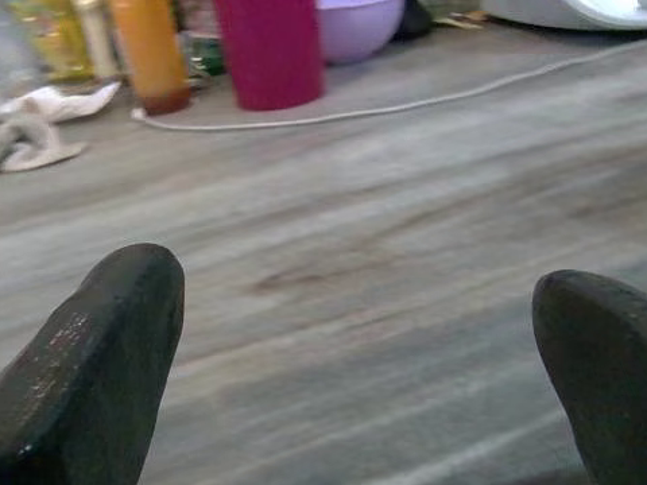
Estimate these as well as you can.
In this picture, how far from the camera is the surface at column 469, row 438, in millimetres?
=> 161 mm
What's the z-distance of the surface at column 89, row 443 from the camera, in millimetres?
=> 63 mm
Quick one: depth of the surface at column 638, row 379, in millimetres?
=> 72 mm
